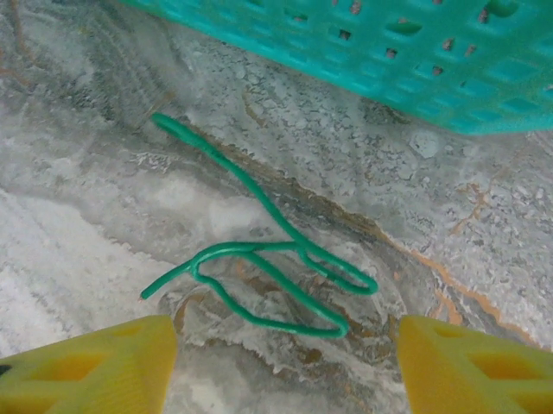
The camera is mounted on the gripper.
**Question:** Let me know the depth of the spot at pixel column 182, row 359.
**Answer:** It's about 11.2 centimetres away.

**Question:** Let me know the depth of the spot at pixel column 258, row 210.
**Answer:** It's about 11.7 centimetres away.

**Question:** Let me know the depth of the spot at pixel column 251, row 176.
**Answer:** It's about 11.8 centimetres away.

